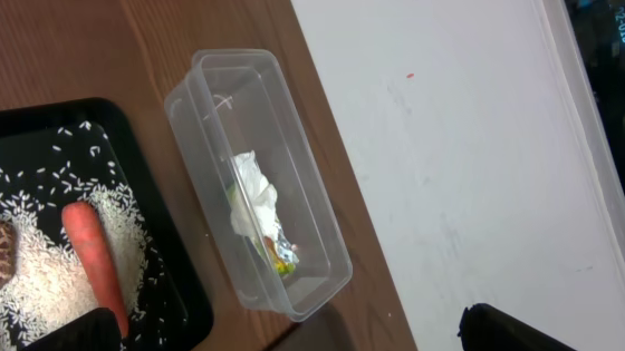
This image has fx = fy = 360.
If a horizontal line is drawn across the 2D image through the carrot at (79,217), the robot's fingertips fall below it.
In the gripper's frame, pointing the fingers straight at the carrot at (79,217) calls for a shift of 19.7 centimetres to the left and 9.3 centimetres down.
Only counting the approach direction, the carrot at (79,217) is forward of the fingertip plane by 22.1 centimetres.
